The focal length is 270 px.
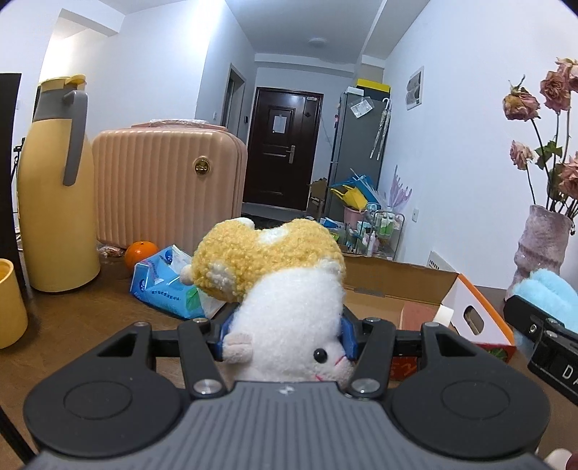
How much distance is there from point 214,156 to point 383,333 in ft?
1.23

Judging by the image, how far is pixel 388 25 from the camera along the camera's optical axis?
200.1 centimetres

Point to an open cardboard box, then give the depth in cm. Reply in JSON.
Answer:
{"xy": [401, 286], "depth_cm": 44.4}

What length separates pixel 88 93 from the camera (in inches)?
89.19

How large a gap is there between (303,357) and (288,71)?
491.8 cm

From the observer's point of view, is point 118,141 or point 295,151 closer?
point 118,141

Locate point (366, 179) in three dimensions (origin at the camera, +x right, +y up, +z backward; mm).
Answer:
(769, 605, -2541)

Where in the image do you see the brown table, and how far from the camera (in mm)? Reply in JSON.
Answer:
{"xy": [90, 318], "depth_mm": 266}

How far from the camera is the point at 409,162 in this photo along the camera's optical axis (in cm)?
195.9

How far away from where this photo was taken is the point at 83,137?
24.4cm

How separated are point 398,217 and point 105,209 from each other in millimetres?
1902

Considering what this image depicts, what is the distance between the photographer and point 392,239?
196.3 cm

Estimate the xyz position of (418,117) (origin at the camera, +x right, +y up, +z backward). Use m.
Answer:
(1.028, 0.979, -1.797)

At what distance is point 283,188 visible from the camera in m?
4.73

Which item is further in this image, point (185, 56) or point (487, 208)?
point (185, 56)

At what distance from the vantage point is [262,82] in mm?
4130

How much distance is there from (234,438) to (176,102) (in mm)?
2908

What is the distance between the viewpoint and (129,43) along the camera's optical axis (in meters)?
2.10

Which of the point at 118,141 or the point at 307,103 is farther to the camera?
the point at 307,103
